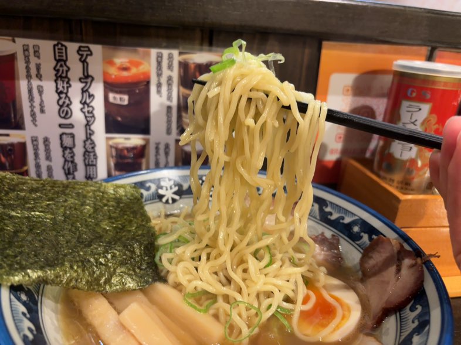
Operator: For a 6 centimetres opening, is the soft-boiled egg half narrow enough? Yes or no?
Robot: yes
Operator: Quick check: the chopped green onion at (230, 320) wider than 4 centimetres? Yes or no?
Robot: no
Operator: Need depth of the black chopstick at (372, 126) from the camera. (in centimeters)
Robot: 23.4
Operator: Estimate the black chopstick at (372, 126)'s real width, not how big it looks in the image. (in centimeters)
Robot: 0.6
